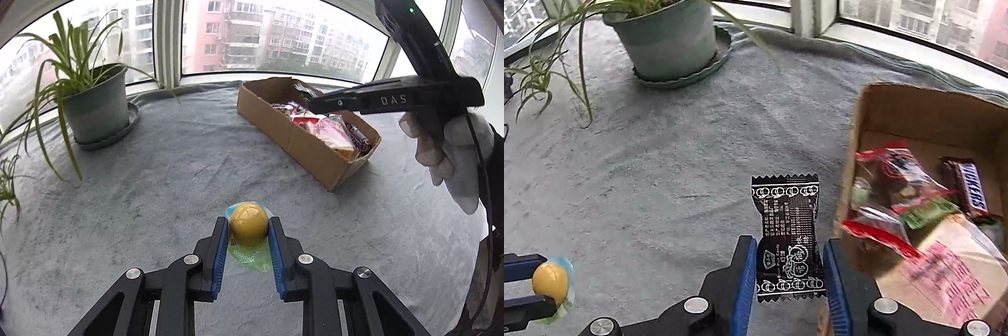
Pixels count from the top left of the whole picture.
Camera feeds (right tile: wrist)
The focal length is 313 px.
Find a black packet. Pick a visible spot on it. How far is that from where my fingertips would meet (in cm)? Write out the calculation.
Where the fingertips would meet: pixel (788, 253), depth ≈ 12.9 cm
Black packet: pixel (786, 233), depth ≈ 12.2 cm
Ahead = object depth - fingertip depth = 12.2 - 12.9 = -0.7 cm
Right of the fingertips ≈ -0.1 cm
Down from the fingertips ≈ -1.0 cm
Straight-line distance = √(ahead² + right² + down²) = √((-0.7)² + (-0.1)² + (-1.0)²) = 1.2 cm
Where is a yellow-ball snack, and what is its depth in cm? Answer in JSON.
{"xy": [550, 278], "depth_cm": 14.0}
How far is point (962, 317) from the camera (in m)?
0.16
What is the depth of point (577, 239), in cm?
26.3
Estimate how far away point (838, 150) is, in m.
0.31
